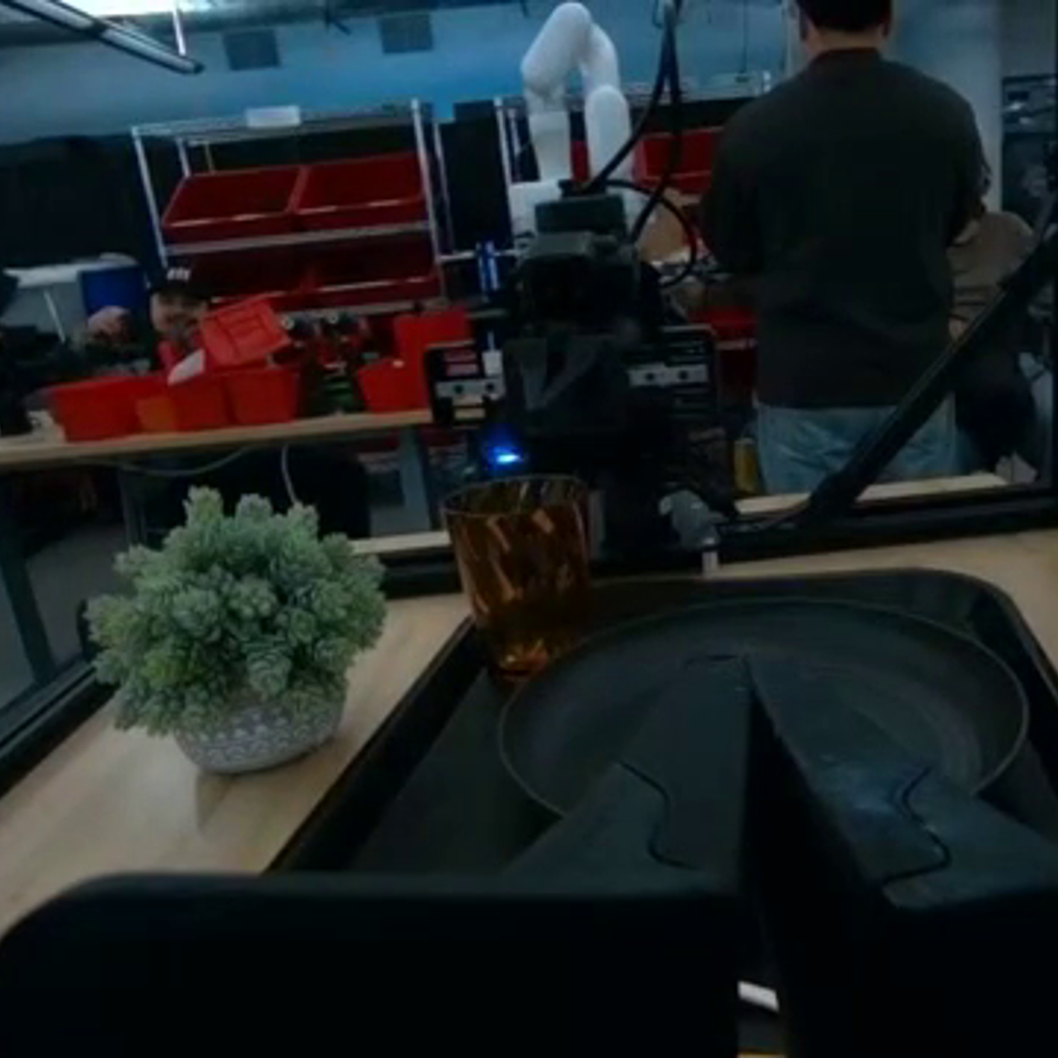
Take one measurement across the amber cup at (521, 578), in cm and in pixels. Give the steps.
True size ≈ 7.7 cm
Endpoints: (462, 581), (589, 575)
Apparent size = √((589 - 462)² + (581 - 575)²) = 127 px
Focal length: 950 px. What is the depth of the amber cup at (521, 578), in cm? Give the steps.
Depth = focal length × true size / apparent size = 950 × 7.7 / 127 = 57.6 cm
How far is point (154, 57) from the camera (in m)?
4.30
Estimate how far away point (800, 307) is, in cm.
157.7
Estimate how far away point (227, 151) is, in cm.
379.6
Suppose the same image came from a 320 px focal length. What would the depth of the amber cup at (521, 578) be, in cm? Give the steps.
Depth = focal length × true size / apparent size = 320 × 7.7 / 127 = 19.4 cm
